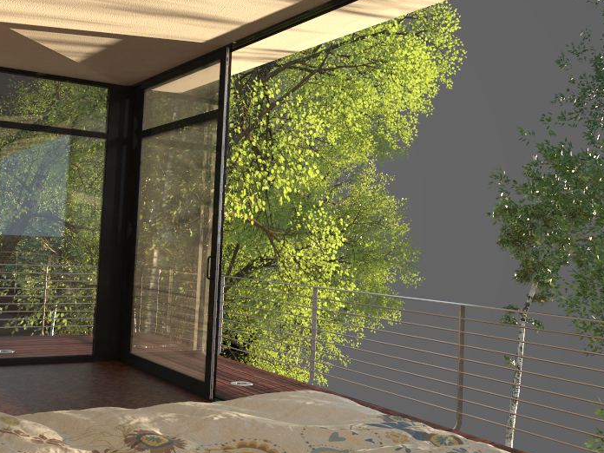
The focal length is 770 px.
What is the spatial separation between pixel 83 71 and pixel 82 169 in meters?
0.99

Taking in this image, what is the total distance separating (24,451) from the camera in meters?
1.68

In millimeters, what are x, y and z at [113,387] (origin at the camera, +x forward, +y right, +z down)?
(5673, -1386, 1177)

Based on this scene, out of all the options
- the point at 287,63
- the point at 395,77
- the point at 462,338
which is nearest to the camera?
the point at 462,338

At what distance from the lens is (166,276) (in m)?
6.10

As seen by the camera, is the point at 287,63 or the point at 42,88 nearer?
the point at 42,88

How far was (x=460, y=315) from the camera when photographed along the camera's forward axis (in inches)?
190

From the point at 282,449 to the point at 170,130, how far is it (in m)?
4.58

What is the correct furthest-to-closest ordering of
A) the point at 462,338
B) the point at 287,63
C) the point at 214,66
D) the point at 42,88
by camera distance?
the point at 287,63, the point at 42,88, the point at 214,66, the point at 462,338

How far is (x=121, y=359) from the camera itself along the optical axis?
22.6ft

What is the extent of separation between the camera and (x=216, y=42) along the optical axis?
17.3ft

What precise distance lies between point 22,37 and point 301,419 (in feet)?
11.0

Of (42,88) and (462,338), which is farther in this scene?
(42,88)

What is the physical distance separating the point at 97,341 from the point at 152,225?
1.24 m

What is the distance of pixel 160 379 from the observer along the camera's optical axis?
605cm

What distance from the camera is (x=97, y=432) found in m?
1.92

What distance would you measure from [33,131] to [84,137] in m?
0.44

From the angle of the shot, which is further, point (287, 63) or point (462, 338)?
point (287, 63)

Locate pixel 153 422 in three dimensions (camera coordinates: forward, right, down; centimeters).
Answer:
(205, -39, 52)

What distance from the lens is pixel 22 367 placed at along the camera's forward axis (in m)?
6.36

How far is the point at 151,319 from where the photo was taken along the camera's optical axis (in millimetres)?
6313

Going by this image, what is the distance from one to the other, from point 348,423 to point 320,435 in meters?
0.22

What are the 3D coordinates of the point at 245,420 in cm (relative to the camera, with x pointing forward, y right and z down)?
(208, -15, 52)
